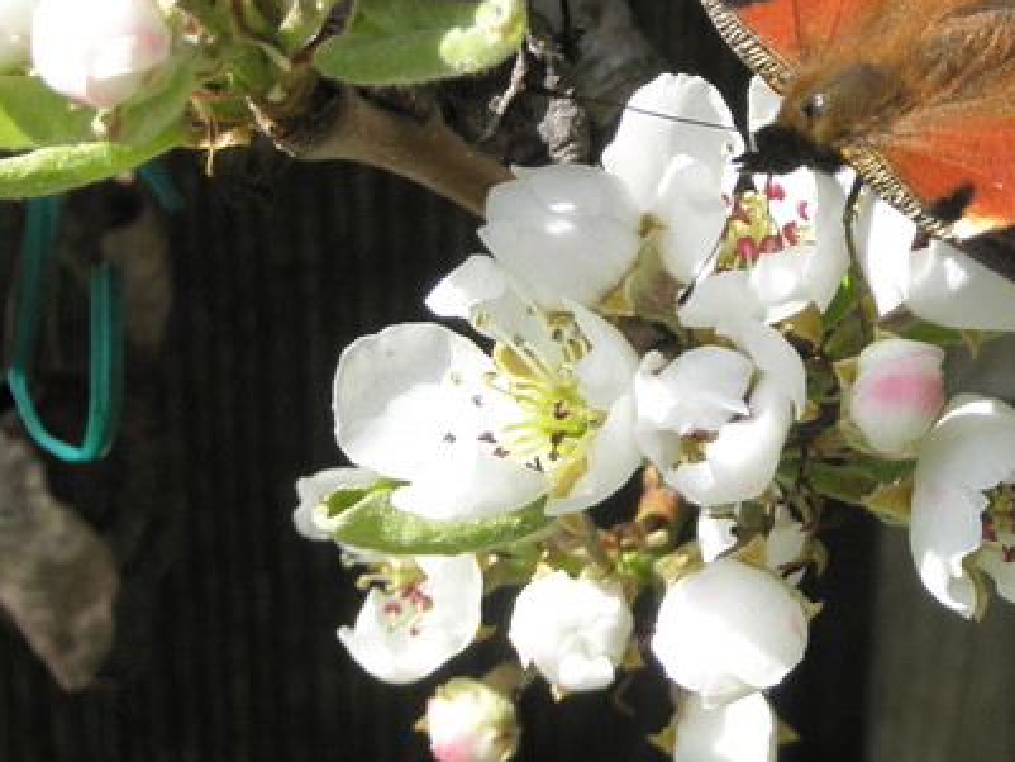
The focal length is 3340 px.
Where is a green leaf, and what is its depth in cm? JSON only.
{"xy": [46, 165], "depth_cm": 29.7}
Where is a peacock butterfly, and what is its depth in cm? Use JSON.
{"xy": [963, 74], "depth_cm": 32.1}
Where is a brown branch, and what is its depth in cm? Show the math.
Position in the image: (386, 143)
Opposite edges: (277, 112), (502, 178)
Apparent size = sqrt((502 - 277)**2 + (178 - 112)**2) = 234 px
Physical size ~ 2.3 cm
Depth = focal length * physical size / apparent size = 3340 * 2.3 / 234 = 32.8 cm
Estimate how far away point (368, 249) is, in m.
0.493
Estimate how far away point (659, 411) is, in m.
0.306
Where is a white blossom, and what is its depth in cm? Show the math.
Position in the image: (492, 406)
Opposite edges: (332, 401), (634, 408)
Apparent size = sqrt((634 - 332)**2 + (408 - 401)**2) = 302 px
Physical size ~ 3.0 cm
Depth = focal length * physical size / apparent size = 3340 * 3.0 / 302 = 33.2 cm
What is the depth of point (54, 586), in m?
0.470
